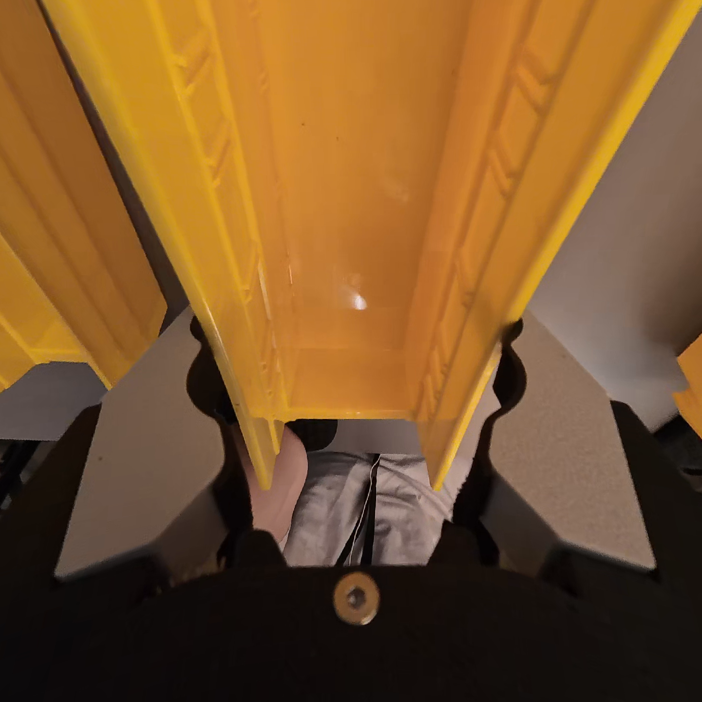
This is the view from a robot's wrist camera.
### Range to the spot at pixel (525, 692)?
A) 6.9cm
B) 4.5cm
B) 4.5cm

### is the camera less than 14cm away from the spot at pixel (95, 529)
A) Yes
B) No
A) Yes

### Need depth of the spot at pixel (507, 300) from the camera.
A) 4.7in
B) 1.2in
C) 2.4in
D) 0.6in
A) 4.7in

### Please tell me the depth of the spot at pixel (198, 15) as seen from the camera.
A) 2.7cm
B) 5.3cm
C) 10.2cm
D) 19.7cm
C) 10.2cm

